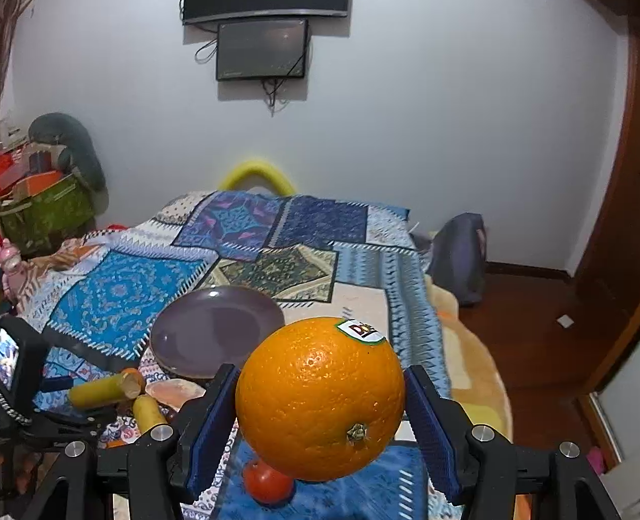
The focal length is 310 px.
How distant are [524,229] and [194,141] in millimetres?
1887

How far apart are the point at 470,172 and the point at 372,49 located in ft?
2.564

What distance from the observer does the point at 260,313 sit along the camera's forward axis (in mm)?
455

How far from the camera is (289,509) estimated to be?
0.753 ft

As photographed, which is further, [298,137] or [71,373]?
[298,137]

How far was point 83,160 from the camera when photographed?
1.246m

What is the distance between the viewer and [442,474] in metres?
0.062

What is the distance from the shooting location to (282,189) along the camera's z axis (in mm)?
1492

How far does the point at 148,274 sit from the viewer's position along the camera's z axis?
0.543 metres

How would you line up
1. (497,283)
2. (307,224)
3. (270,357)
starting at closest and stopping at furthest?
(270,357)
(307,224)
(497,283)

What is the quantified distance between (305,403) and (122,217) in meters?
1.882

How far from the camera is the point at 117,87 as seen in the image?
3.889ft

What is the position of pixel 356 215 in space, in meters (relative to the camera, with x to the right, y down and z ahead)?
(0.086, -0.104, 0.737)

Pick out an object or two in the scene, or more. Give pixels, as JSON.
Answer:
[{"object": "green bag", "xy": [44, 202]}]

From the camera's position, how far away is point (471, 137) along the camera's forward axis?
135.6 centimetres

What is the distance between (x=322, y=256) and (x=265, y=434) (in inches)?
21.91

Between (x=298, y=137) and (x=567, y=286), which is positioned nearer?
(x=298, y=137)

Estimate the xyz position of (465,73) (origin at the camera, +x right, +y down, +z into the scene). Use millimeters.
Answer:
(682, -911, 1190)
